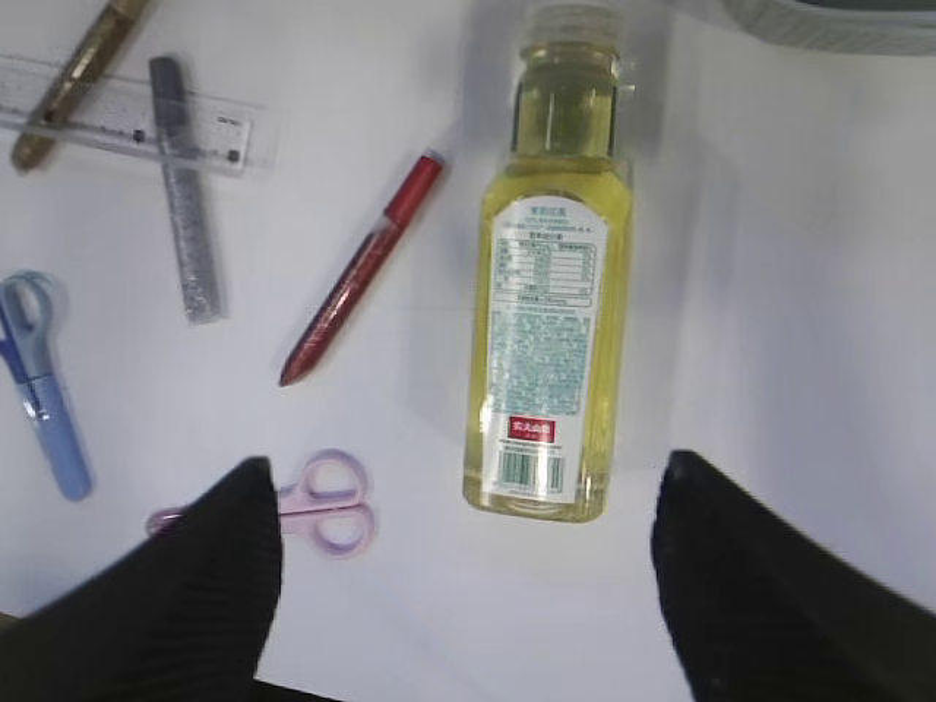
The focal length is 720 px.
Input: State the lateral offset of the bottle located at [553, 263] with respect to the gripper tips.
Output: 3.6 centimetres to the right
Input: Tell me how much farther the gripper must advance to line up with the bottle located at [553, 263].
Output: 15.2 centimetres
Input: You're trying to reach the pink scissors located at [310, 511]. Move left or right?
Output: left
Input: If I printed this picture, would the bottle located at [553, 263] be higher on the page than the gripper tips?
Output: yep
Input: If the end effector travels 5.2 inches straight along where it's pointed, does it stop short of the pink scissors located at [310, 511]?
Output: yep
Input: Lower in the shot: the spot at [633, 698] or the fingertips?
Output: the spot at [633, 698]
